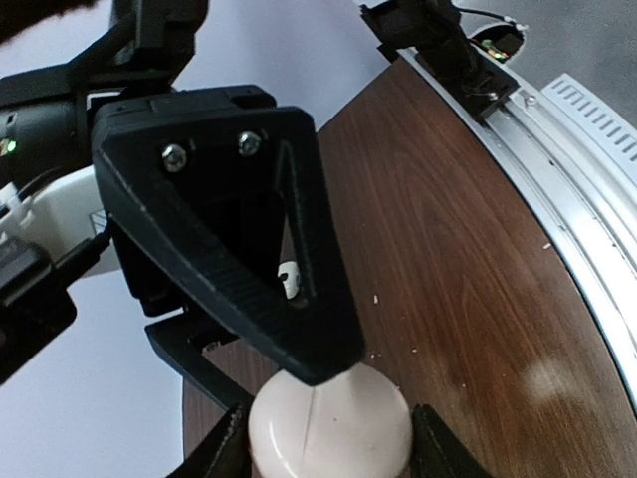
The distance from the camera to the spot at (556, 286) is 9 inches.
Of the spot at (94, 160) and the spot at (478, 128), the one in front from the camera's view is the spot at (94, 160).
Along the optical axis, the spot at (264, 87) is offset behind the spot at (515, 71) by 10 inches.
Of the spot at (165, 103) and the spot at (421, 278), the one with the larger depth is the spot at (421, 278).
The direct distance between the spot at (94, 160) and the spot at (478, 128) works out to 14 inches.
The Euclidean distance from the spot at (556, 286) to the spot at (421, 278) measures 5 inches.
